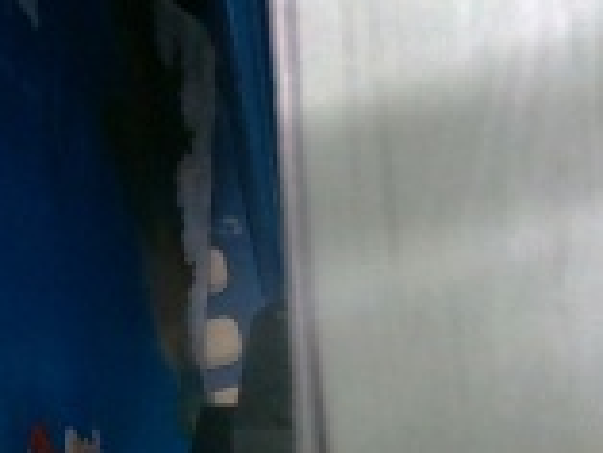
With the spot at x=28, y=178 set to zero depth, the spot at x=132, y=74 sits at 8.1 cm.
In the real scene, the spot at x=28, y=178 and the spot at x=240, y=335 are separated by 15.1 cm, point to point.
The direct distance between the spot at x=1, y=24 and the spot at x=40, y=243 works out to 3.4 cm.
